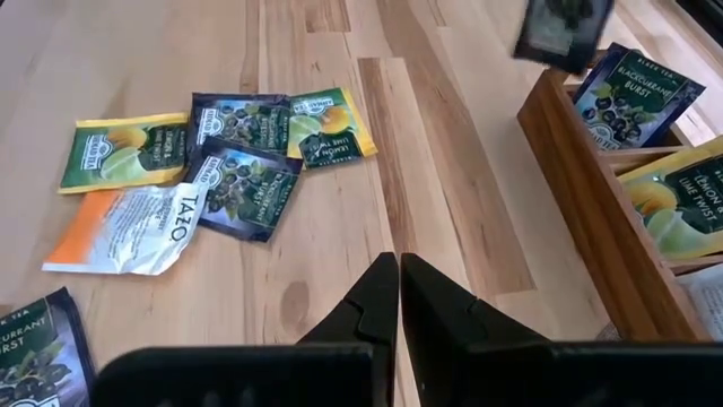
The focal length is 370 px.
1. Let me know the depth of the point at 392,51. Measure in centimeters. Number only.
34.7
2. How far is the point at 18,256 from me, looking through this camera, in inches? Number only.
8.5
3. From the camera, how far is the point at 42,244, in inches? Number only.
8.7
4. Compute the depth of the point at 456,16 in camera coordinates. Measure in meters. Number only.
0.386
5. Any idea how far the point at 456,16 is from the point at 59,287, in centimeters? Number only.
40.7
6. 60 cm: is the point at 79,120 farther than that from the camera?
no
